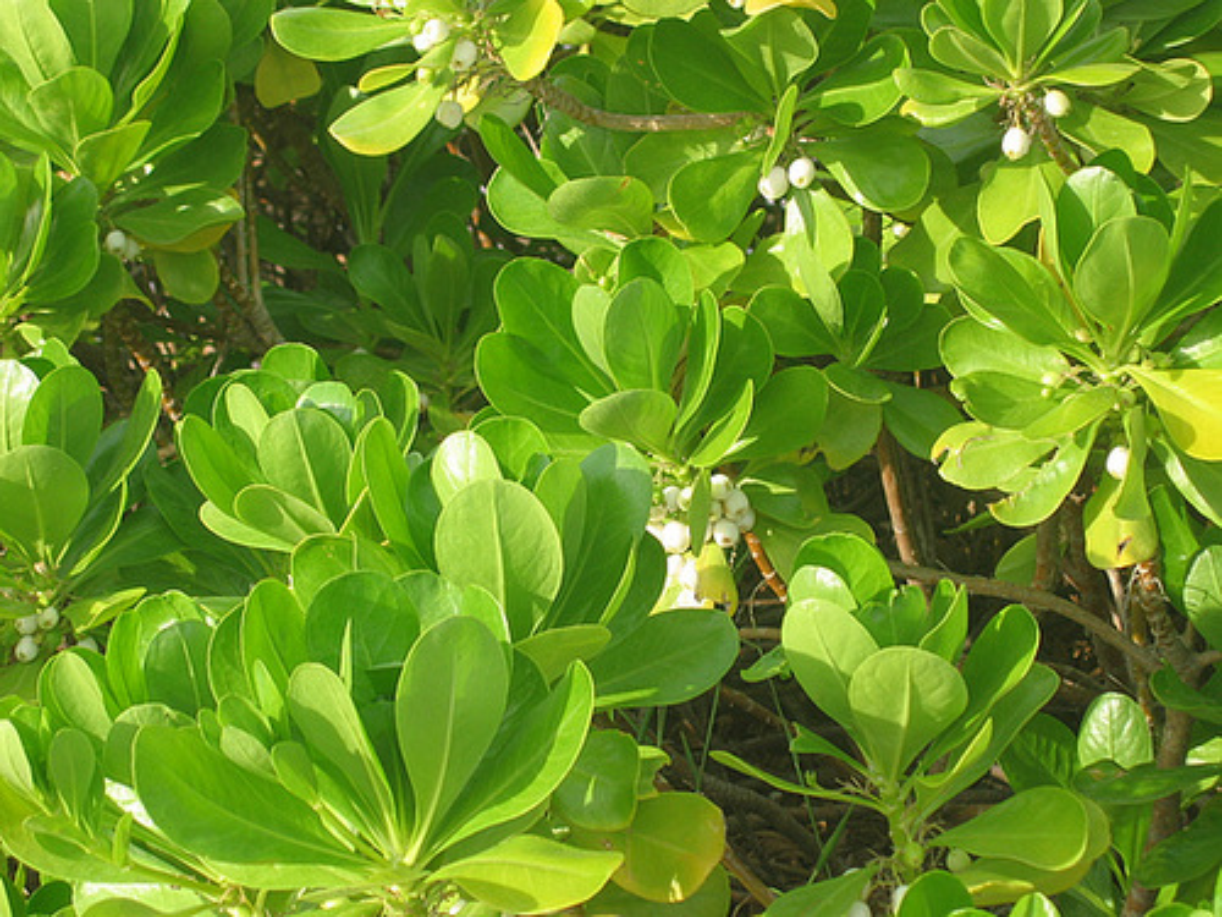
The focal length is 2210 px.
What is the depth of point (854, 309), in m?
1.34
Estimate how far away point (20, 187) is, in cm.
141.1
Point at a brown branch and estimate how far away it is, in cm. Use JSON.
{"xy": [1035, 605], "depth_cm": 139.0}
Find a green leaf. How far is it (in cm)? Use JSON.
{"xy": [448, 715], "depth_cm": 96.4}
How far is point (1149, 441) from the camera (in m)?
1.28
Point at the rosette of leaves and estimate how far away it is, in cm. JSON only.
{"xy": [453, 517], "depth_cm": 102.8}
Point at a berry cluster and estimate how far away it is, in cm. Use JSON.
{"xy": [680, 534], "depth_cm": 126.4}
